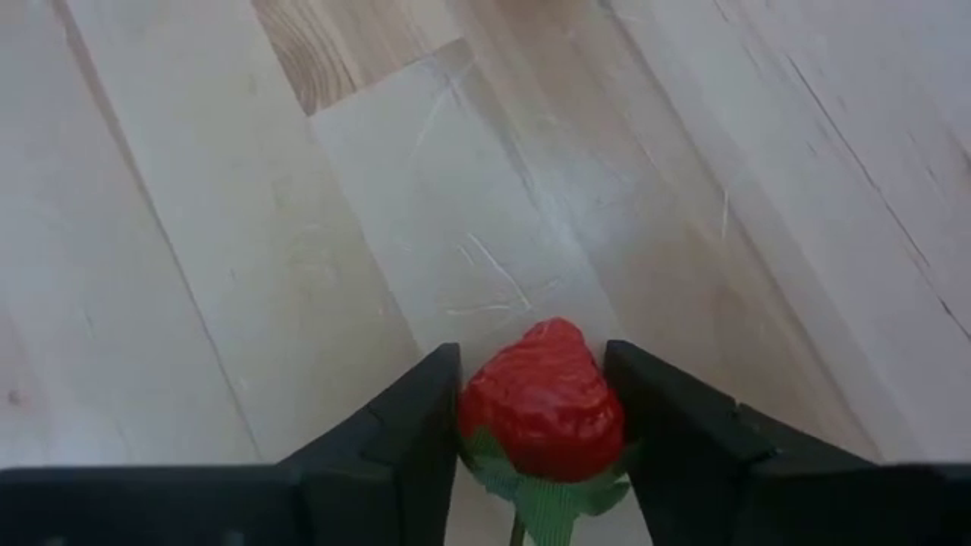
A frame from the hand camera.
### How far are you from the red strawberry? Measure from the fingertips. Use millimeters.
24mm

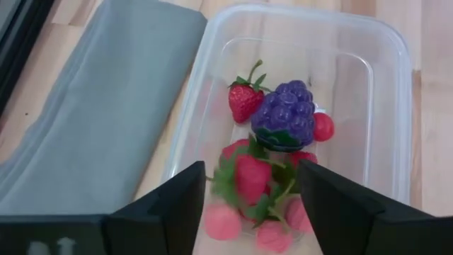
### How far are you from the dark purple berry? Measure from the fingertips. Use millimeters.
66mm

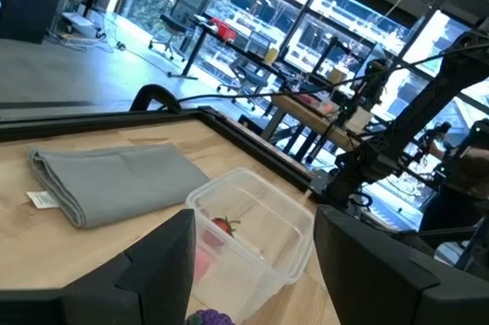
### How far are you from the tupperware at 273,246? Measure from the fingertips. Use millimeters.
374mm

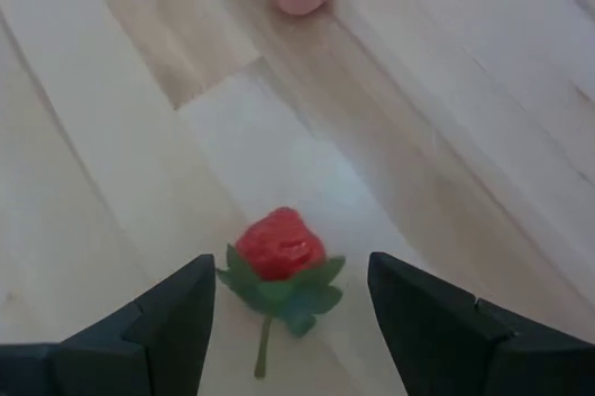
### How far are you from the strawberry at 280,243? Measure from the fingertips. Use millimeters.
9mm

